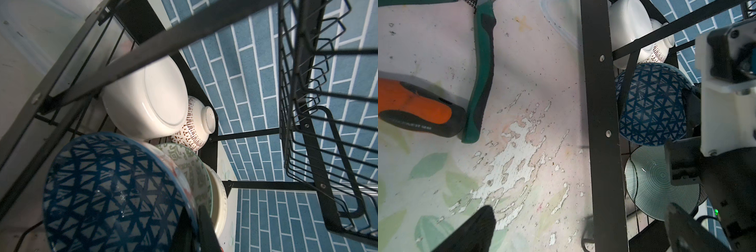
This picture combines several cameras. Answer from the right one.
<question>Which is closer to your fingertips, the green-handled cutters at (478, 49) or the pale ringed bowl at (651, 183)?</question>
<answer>green-handled cutters</answer>
